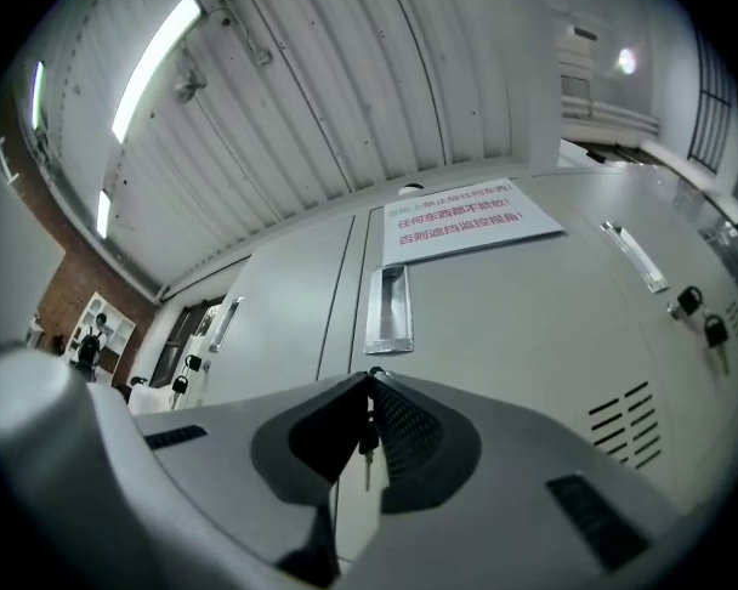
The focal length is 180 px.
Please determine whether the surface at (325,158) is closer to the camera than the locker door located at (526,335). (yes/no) No
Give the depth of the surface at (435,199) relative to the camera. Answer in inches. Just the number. 10
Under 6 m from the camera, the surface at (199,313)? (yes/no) Yes
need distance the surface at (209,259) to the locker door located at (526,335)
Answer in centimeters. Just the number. 314
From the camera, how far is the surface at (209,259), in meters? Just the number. 2.09
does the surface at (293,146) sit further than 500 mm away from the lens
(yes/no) Yes
